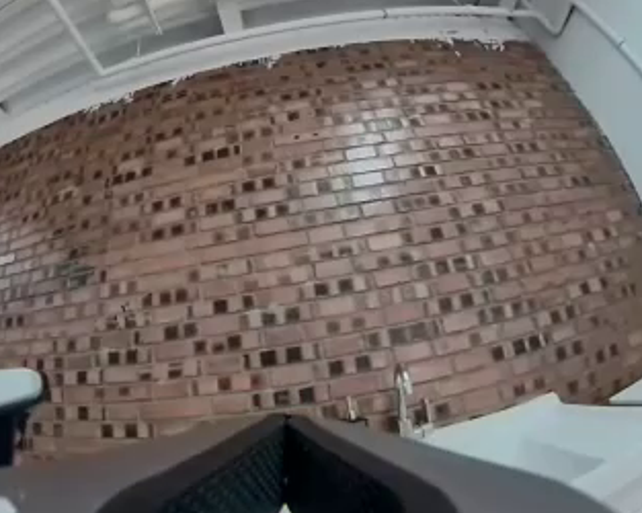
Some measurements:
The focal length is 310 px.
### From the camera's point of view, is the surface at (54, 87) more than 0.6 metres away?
Yes

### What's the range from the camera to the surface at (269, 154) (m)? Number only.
1.133

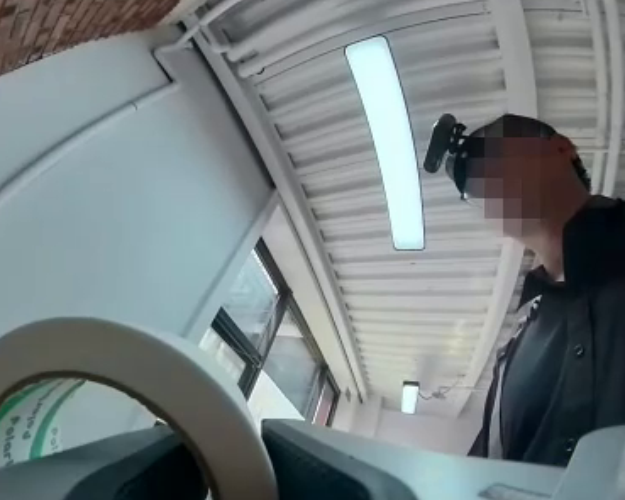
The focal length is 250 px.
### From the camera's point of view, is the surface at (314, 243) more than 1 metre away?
Yes

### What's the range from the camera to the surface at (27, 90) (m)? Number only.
0.479

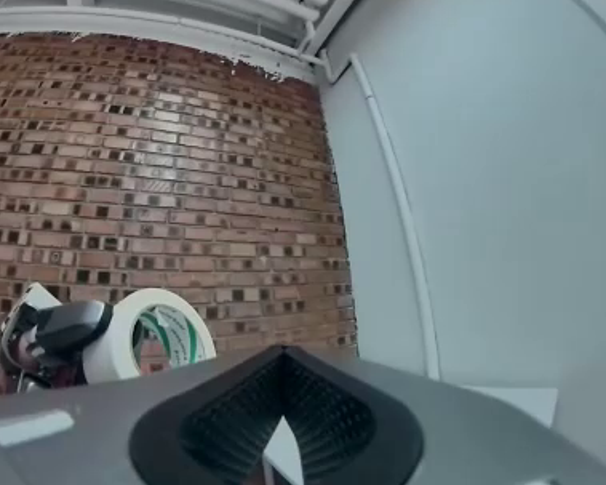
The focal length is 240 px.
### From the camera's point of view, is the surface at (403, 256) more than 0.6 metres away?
Yes

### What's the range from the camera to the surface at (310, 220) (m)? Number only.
1.159

